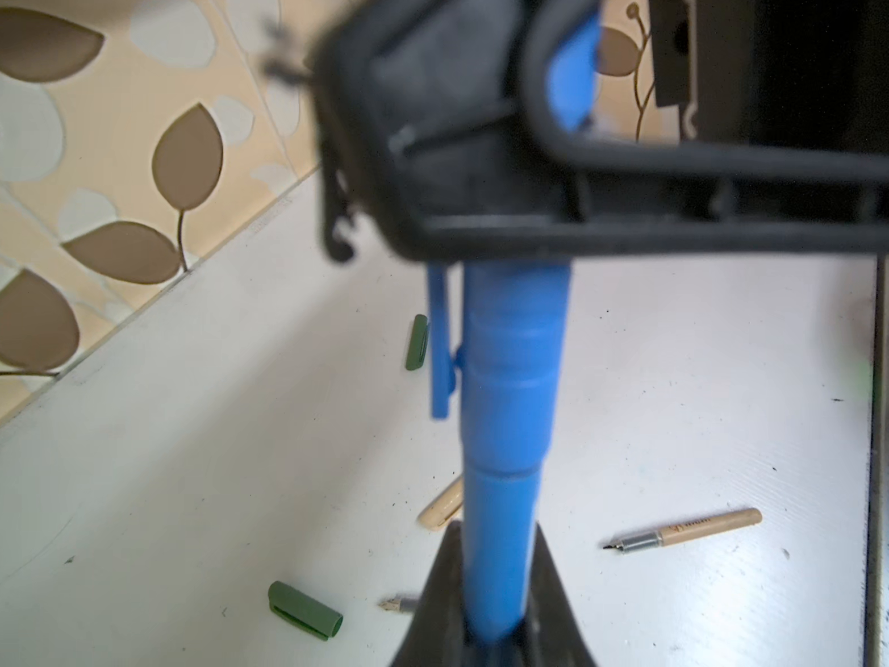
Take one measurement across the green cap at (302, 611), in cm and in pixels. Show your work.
Physical size ≈ 5.9 cm
Opposite edges: (268, 593), (338, 630)
Size in pixels = √((338 − 268)² + (630 − 593)²) = 79 px
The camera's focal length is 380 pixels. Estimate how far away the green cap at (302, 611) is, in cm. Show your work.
Distance = focal length × physical size ÷ size in pixels = 380 × 5.9 ÷ 79 = 28.4 cm
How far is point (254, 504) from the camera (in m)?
0.317
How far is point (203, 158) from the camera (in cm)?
46.4
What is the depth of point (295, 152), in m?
0.563
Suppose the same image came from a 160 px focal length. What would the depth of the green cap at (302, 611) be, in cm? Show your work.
Distance = focal length × physical size ÷ size in pixels = 160 × 5.9 ÷ 79 = 11.9 cm
